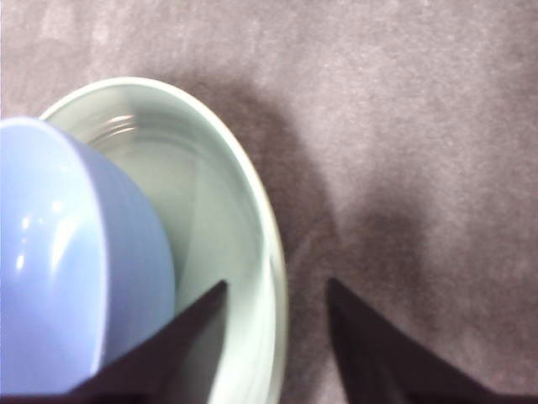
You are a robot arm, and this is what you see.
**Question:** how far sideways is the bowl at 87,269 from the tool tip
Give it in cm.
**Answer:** 8.8 cm left, more or less.

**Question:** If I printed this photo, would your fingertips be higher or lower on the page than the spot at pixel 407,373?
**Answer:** The fingertips are higher in the photo.

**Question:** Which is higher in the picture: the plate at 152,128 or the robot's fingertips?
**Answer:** In the picture, the plate at 152,128 appears higher than the robot's fingertips.

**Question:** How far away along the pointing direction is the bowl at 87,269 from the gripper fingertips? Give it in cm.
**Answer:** It's 4.9 cm.

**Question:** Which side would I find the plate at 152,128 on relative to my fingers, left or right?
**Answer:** From what I can see, left.

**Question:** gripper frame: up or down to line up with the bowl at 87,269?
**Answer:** It's down in the gripper's frame.

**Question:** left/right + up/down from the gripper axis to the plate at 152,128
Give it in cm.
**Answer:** It's 6.1 cm left and 3.8 cm up.

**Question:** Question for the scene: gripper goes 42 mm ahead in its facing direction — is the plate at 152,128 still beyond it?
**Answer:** Yep.

